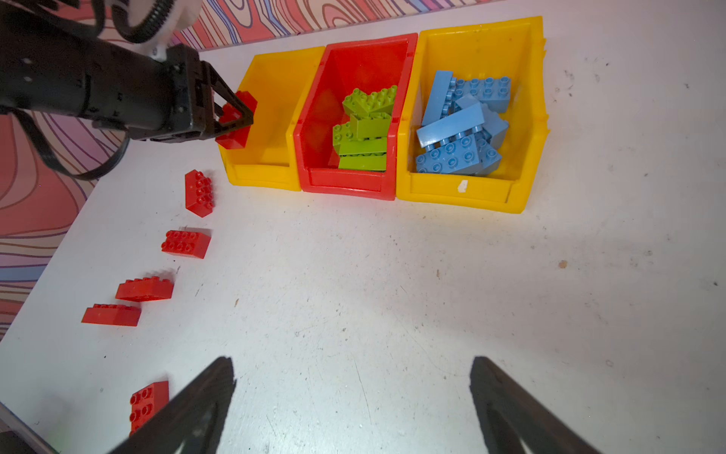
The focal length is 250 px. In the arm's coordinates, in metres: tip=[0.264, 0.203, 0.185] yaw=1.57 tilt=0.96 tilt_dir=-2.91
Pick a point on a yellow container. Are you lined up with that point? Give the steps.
Yellow container: pixel (497, 49)
Where the gripper would land if it went straight down: (402, 363)
Gap right in the image ≈ 0.139 m
Gap up in the image ≈ 0.286 m
Image right, in the arm's axes = (cos(yaw), sin(yaw)) = (cos(1.57), sin(1.57)) = (0.001, 1.000)
Image up, in the arm's axes = (-sin(yaw), cos(yaw)) = (-1.000, 0.001)
Move = gap right * image right + gap up * image up = 0.139 * (0.001, 1.000) + 0.286 * (-1.000, 0.001) = (-0.286, 0.139) m
Target = tip + move = (0.264, 0.203) + (-0.286, 0.139) = (-0.022, 0.342) m
Length of the move = sqrt((-0.286)^2 + 0.139^2) = 0.318 m
Lined up (within 0.02 m)? 0.318 >= 0.02, so no
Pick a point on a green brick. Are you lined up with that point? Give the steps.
Green brick: pixel (354, 163)
Where the gripper would land if it went straight down: (402, 363)
Gap right in the image ≈ -0.033 m
Gap up in the image ≈ 0.200 m
Image right, in the arm's axes = (cos(yaw), sin(yaw)) = (cos(1.57), sin(1.57)) = (0.001, 1.000)
Image up, in the arm's axes = (-sin(yaw), cos(yaw)) = (-1.000, 0.001)
Move = gap right * image right + gap up * image up = -0.033 * (0.001, 1.000) + 0.200 * (-1.000, 0.001) = (-0.200, -0.033) m
Target = tip + move = (0.264, 0.203) + (-0.200, -0.033) = (0.064, 0.170) m
Length of the move = sqrt((-0.200)^2 + (-0.033)^2) = 0.203 m
Lined up (within 0.02 m)? 0.203 >= 0.02, so no
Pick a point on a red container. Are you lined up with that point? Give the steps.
Red container: pixel (366, 65)
Where the gripper would land if it went straight down: (402, 363)
Gap right in the image ≈ -0.007 m
Gap up in the image ≈ 0.331 m
Image right, in the arm's axes = (cos(yaw), sin(yaw)) = (cos(1.57), sin(1.57)) = (0.001, 1.000)
Image up, in the arm's axes = (-sin(yaw), cos(yaw)) = (-1.000, 0.001)
Move = gap right * image right + gap up * image up = -0.007 * (0.001, 1.000) + 0.331 * (-1.000, 0.001) = (-0.331, -0.007) m
Target = tip + move = (0.264, 0.203) + (-0.331, -0.007) = (-0.067, 0.196) m
Length of the move = sqrt((-0.331)^2 + (-0.007)^2) = 0.331 m
Lined up (within 0.02 m)? 0.331 >= 0.02, so no
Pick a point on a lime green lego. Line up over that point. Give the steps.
Lime green lego: pixel (341, 129)
Where the gripper would land if it went straight down: (402, 363)
Gap right in the image ≈ -0.053 m
Gap up in the image ≈ 0.265 m
Image right, in the arm's axes = (cos(yaw), sin(yaw)) = (cos(1.57), sin(1.57)) = (0.001, 1.000)
Image up, in the arm's axes = (-sin(yaw), cos(yaw)) = (-1.000, 0.001)
Move = gap right * image right + gap up * image up = -0.053 * (0.001, 1.000) + 0.265 * (-1.000, 0.001) = (-0.265, -0.053) m
Target = tip + move = (0.264, 0.203) + (-0.265, -0.053) = (-0.001, 0.150) m
Length of the move = sqrt((-0.265)^2 + (-0.053)^2) = 0.270 m
Lined up before moving (within 0.02 m)? 0.270 >= 0.02, so no
